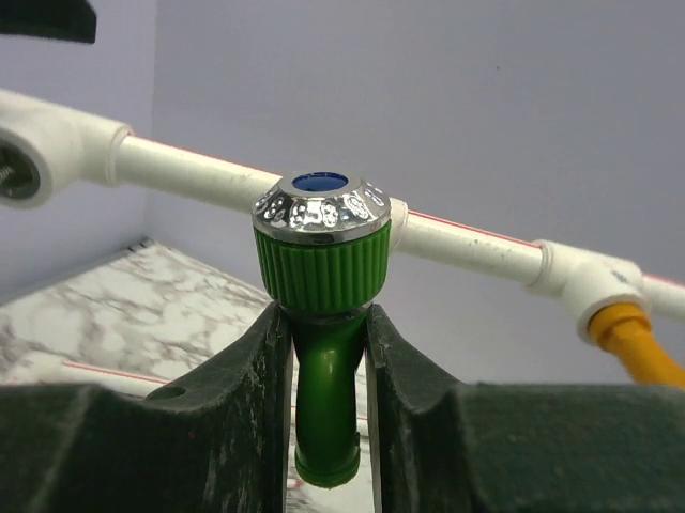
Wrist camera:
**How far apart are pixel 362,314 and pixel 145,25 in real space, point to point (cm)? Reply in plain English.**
It comes to 77.4 cm.

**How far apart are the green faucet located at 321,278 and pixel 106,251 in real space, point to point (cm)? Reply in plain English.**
It comes to 86.2 cm.

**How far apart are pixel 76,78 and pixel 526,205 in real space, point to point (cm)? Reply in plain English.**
It comes to 68.9 cm.

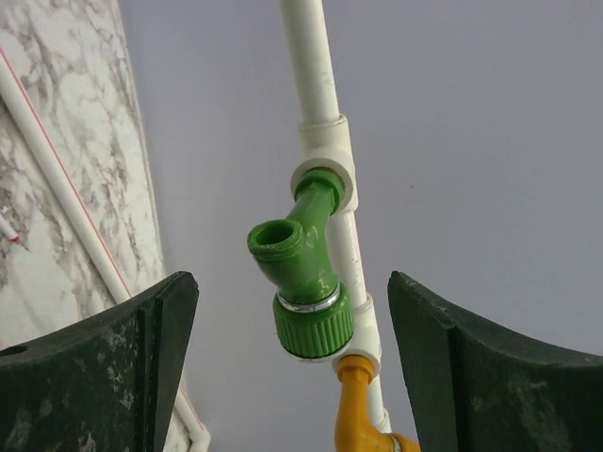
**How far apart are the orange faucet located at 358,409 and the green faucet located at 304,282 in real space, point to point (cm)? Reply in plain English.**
It comes to 14.5 cm.

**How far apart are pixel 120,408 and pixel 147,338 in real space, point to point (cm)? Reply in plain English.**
It comes to 1.9 cm.

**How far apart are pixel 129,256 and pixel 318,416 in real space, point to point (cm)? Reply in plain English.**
It comes to 47.0 cm.

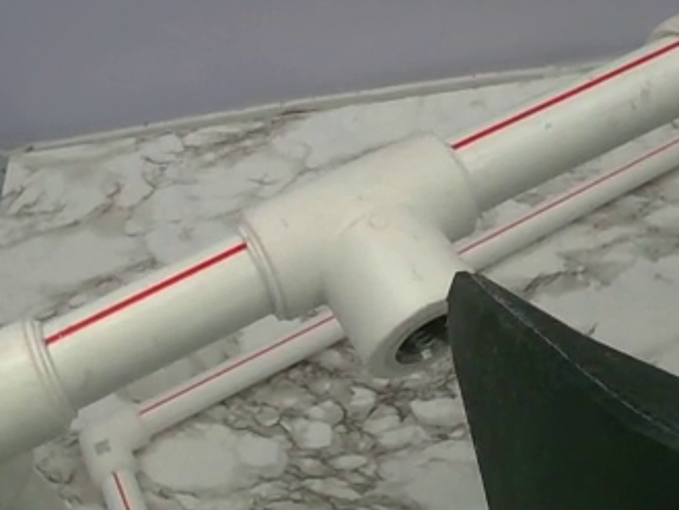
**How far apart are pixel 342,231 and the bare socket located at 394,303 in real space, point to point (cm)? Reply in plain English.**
It comes to 2.4 cm.

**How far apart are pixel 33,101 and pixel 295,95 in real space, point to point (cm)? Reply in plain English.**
It comes to 26.9 cm.

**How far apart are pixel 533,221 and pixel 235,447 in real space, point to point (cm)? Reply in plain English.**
It comes to 30.0 cm.

